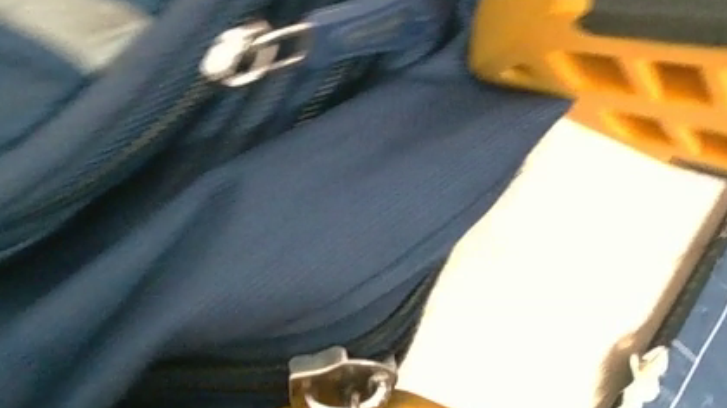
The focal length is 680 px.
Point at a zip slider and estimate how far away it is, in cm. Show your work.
Pixel: (258, 56)
Edge pixels: (200, 72), (310, 28)
Apparent span = sqrt((310 - 200)**2 + (72 - 28)**2) = 118 px
True span ~ 1.8 cm
Distance = focal length * true span / apparent span = 680 * 1.8 / 118 = 10.4 cm
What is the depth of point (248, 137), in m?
0.103
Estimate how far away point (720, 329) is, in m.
0.185
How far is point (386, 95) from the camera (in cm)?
10.9
